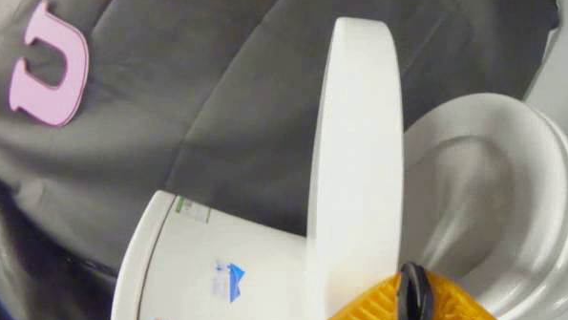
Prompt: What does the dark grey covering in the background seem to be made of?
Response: Fabric or soft plastic sheeting

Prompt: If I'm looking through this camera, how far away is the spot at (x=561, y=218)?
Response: 16.0 centimetres.

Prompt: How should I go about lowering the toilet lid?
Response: Push it gently by its free edge so it swings down on its hinge without slamming.

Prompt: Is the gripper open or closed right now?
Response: It's hard to tell, because only a ribbed yellow-orange part with a black piece shows at the bottom edge.

